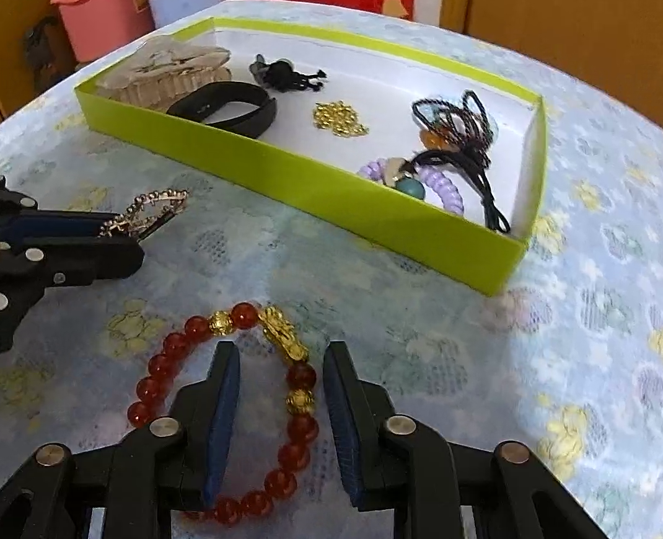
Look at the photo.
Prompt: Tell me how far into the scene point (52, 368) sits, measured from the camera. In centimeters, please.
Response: 11.7

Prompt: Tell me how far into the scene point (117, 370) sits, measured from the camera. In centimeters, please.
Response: 12.0

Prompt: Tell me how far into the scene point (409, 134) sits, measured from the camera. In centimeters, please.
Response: 21.1

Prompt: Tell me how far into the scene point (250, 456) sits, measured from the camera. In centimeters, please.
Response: 10.9

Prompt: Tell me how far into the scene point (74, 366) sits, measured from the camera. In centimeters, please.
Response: 11.9

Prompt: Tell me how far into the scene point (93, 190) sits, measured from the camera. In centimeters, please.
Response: 17.7

